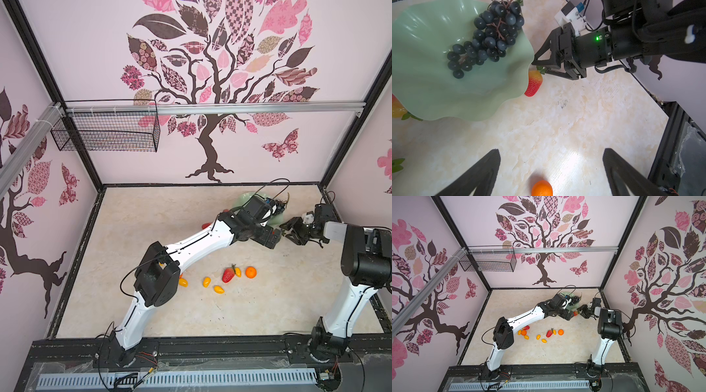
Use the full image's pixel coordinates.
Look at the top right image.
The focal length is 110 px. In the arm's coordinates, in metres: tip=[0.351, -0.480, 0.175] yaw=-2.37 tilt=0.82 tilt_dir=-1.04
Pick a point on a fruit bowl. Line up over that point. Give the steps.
Fruit bowl: pixel (434, 95)
Where the gripper would land: (531, 142)
Offset right in the picture ≈ -0.167 m
Offset up in the picture ≈ 0.074 m
Picture right, in the arm's axes = (cos(yaw), sin(yaw)) = (cos(-2.37), sin(-2.37)) = (-0.717, -0.697)
Picture up, in the arm's axes = (-sin(yaw), cos(yaw)) = (0.697, -0.717)
Move = offset right · picture right + offset up · picture up = -0.167 · (-0.717, -0.697) + 0.074 · (0.697, -0.717) = (0.171, 0.063) m
Goal = tip + move = (0.351, -0.480) + (0.171, 0.063) = (0.522, -0.417) m
Distance to move = √(0.171² + 0.063²) = 0.182 m
Lined up to begin with (within 0.02 m)? 0.182 ≥ 0.02, so no
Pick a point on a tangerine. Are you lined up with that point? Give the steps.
Tangerine: pixel (542, 188)
Where the gripper would land: (531, 142)
Offset right in the picture ≈ 0.022 m
Offset up in the picture ≈ -0.072 m
Picture right, in the arm's axes = (cos(yaw), sin(yaw)) = (cos(-2.37), sin(-2.37)) = (-0.717, -0.697)
Picture up, in the arm's axes = (-sin(yaw), cos(yaw)) = (0.697, -0.717)
Move = offset right · picture right + offset up · picture up = 0.022 · (-0.717, -0.697) + (-0.072) · (0.697, -0.717) = (-0.066, 0.036) m
Goal = tip + move = (0.351, -0.480) + (-0.066, 0.036) = (0.285, -0.444) m
Distance to move = √((-0.066)² + 0.036²) = 0.075 m
Lined up (within 0.02 m)? 0.075 ≥ 0.02, so no
